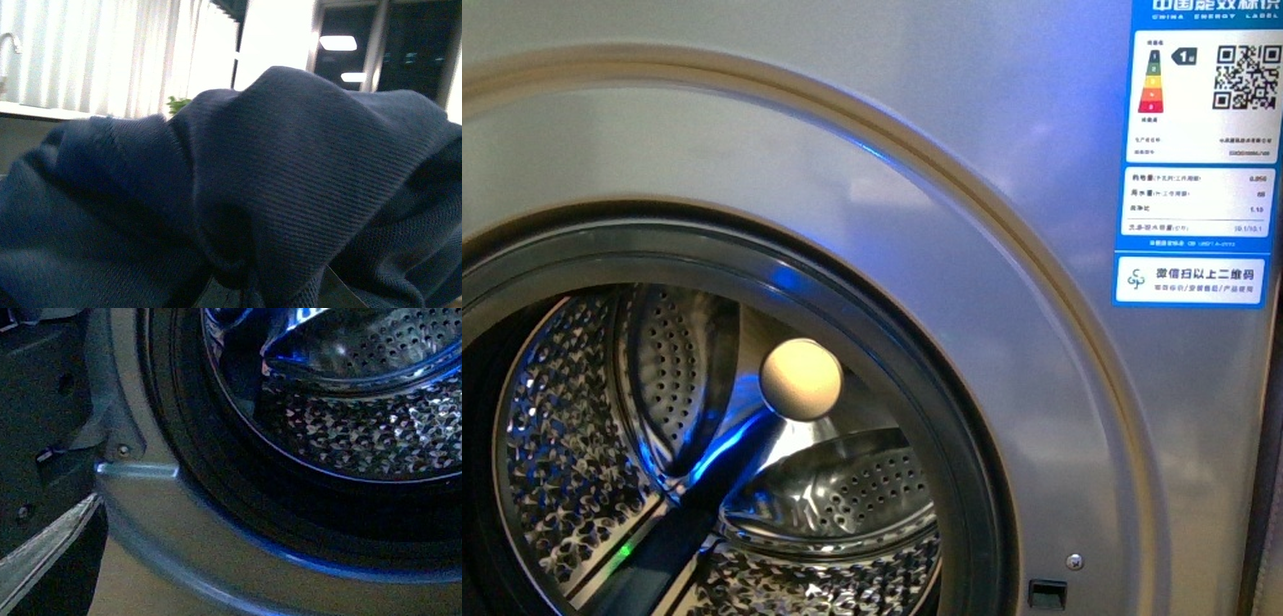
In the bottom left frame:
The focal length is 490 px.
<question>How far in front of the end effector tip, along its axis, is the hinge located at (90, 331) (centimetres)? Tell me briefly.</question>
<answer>Roughly 19.3 cm ahead of the tips.</answer>
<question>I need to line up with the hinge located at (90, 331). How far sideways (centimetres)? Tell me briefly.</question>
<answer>Something like 10.5 cm left.</answer>
